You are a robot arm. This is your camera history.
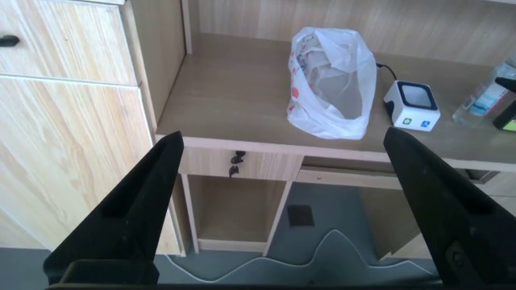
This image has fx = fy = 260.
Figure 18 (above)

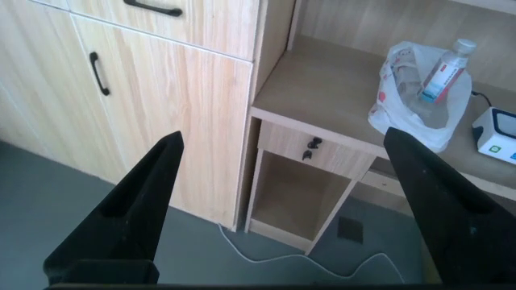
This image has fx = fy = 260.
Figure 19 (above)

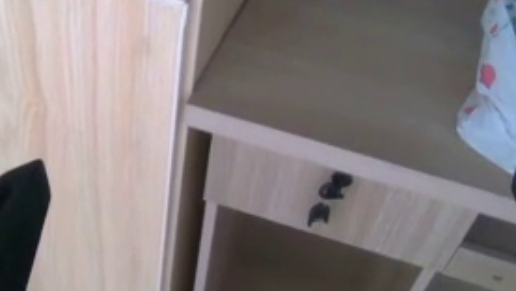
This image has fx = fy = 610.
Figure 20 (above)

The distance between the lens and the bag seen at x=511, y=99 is 0.572m.
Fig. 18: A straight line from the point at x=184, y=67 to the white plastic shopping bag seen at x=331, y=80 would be 0.360m long.
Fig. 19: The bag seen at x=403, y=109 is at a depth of 0.534m.
